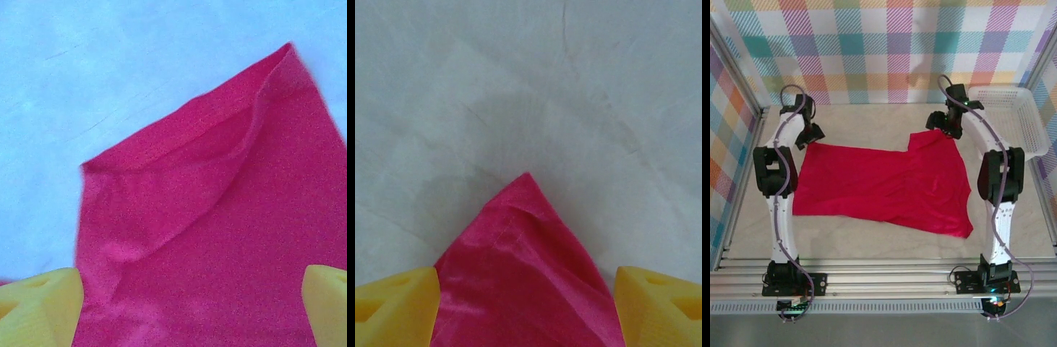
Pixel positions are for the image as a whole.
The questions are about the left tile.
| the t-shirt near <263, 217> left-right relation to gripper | Right. |
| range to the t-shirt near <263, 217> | 0.181 m. |
